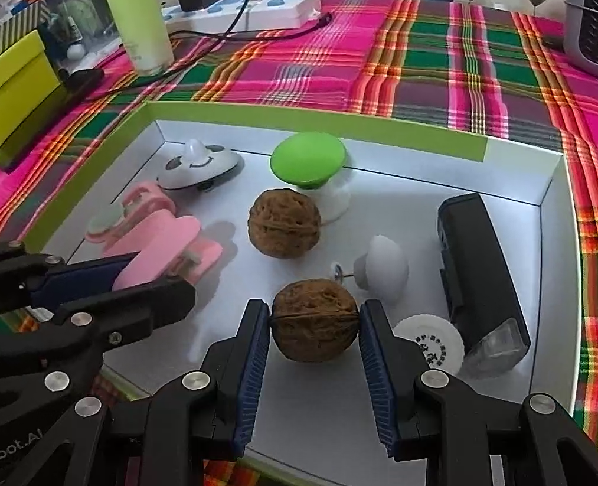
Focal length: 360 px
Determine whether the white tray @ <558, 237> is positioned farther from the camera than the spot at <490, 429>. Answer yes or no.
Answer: yes
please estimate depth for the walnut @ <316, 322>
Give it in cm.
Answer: 11.0 cm
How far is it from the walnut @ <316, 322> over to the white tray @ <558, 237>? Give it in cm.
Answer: 10.1 cm
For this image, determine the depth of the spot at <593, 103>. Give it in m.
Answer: 0.193 m
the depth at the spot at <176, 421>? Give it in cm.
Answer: 6.7 cm
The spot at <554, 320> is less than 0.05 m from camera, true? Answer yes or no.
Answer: no
